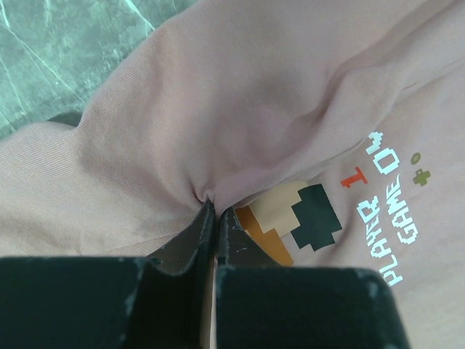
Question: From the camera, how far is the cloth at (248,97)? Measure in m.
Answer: 0.136

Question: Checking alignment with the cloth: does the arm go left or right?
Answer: right

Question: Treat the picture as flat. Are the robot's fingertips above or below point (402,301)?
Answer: above

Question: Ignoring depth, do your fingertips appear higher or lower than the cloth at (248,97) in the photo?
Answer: lower

